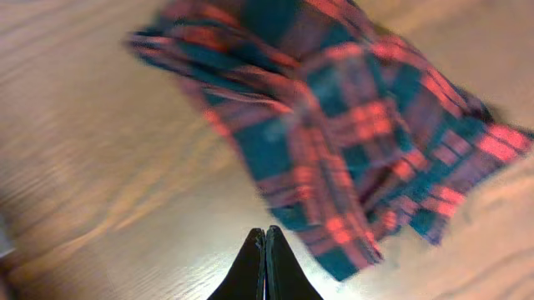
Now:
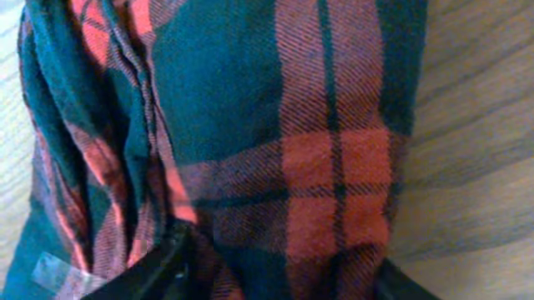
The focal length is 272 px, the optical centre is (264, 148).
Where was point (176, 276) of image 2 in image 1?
on the gripper
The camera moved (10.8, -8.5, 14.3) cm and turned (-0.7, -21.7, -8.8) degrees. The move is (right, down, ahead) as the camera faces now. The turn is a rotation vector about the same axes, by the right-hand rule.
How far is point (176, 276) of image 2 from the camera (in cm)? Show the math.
Same point in image 1: it moves with the camera, so can't triangulate
Depth by eye ≈ 8.0 cm
